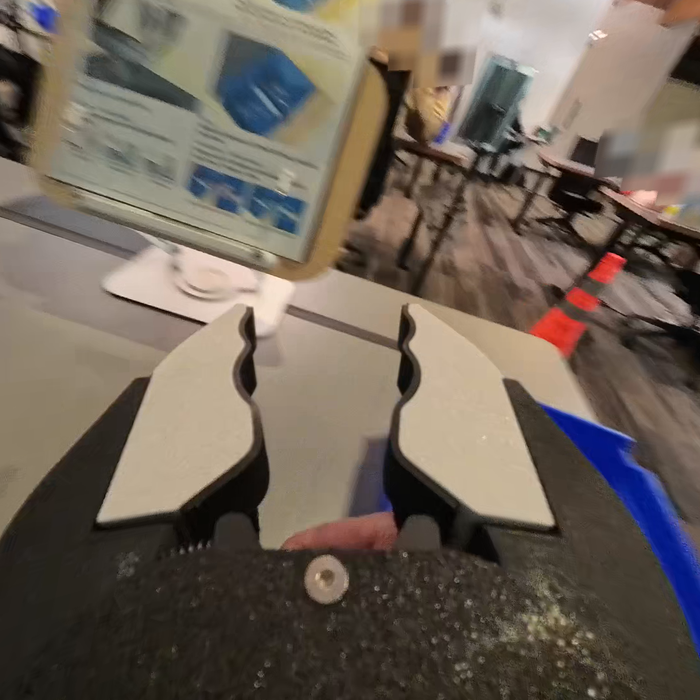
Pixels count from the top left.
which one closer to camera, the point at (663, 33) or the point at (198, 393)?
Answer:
The point at (198, 393)
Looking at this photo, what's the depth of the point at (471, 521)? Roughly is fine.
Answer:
0.06 m
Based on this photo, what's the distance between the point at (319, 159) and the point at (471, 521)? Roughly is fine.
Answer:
0.37 m
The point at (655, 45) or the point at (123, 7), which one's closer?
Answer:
The point at (123, 7)
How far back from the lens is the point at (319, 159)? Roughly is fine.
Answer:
0.36 m
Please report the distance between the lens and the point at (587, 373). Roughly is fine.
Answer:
2.10 m
